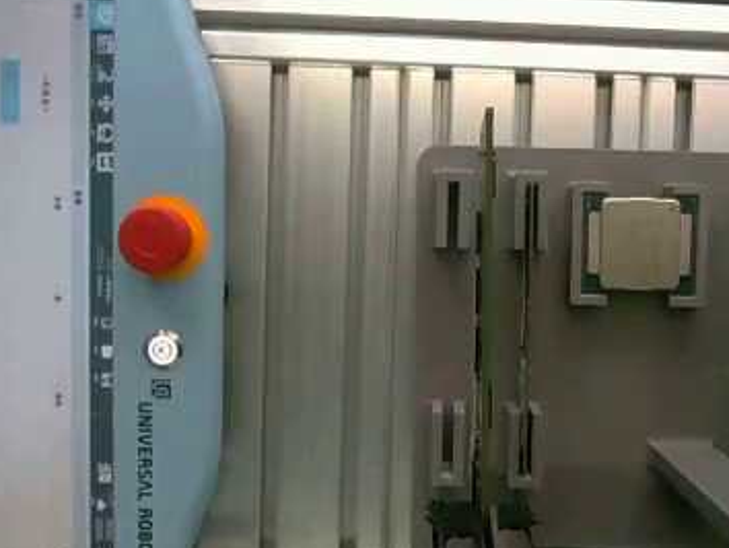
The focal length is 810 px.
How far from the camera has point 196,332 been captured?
1.219 feet

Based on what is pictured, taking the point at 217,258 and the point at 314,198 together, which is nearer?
the point at 217,258

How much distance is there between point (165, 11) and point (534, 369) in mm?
235

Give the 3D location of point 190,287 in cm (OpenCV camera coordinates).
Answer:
(-7.6, 0.6, 37.0)

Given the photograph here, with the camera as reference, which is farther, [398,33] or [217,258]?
[398,33]

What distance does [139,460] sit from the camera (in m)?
0.38

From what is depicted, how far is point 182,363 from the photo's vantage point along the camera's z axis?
1.223ft

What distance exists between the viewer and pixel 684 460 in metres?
0.36

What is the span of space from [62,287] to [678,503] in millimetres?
310

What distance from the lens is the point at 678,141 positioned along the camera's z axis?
39.3 centimetres

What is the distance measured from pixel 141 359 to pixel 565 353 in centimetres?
19.7

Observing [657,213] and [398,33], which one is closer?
[657,213]

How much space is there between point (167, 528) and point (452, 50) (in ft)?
0.86

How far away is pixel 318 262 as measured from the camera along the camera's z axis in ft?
1.33

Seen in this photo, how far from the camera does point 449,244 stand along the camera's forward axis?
378 mm

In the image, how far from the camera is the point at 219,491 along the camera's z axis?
41.0 cm

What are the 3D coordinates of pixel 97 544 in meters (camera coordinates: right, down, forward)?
(-0.122, 0.125, 0.388)

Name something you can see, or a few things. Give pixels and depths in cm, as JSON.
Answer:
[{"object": "processor", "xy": [639, 244], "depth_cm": 37.1}]
